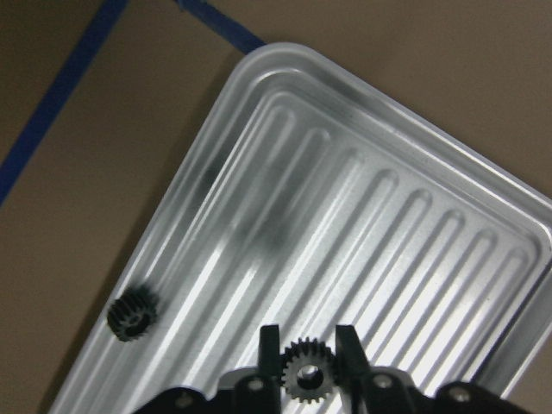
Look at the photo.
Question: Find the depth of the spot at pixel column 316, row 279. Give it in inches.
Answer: 8.2 inches

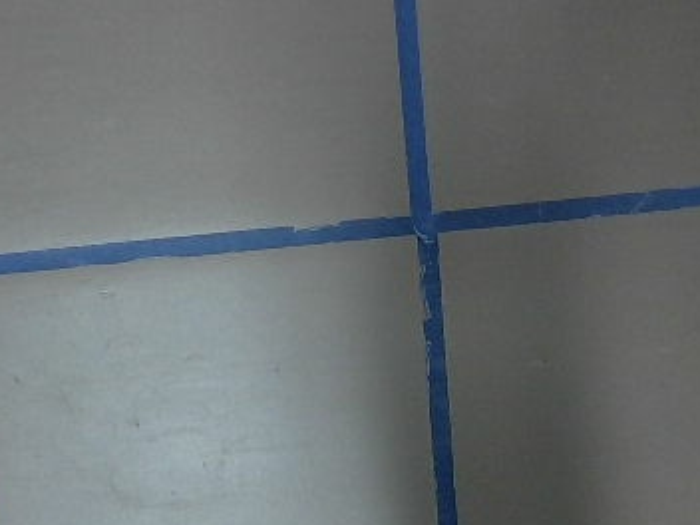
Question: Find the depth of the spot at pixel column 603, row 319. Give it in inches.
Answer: 18.0 inches

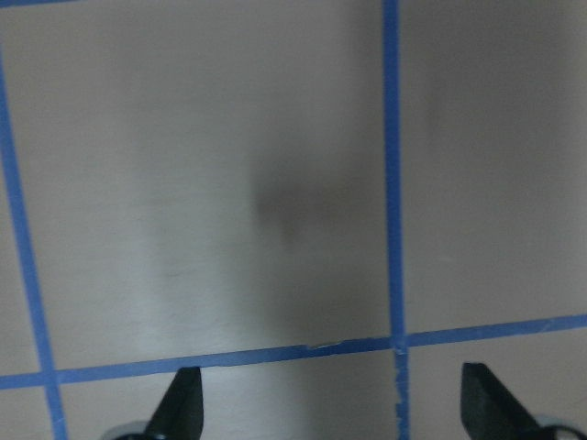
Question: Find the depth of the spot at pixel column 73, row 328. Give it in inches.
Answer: 11.2 inches

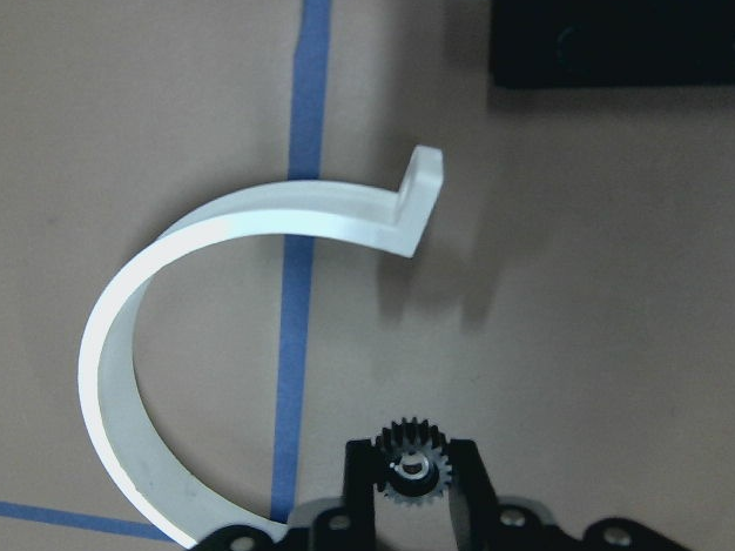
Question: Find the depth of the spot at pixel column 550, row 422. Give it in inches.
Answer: 8.1 inches

